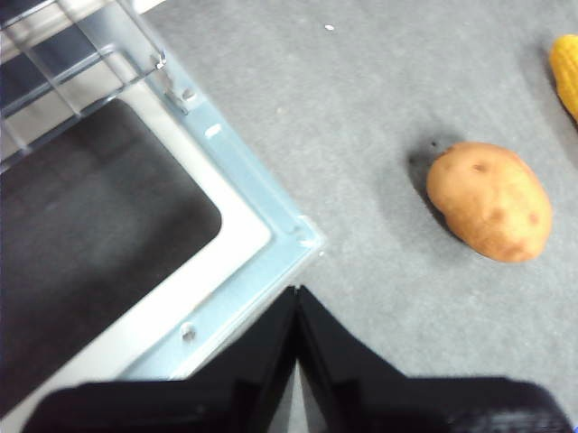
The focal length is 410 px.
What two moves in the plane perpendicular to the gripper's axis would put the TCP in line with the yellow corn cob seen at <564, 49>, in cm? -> The gripper should go 22.2 centimetres to the right and 8.3 centimetres up.
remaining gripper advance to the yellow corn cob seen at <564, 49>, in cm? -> 26.2 centimetres more.
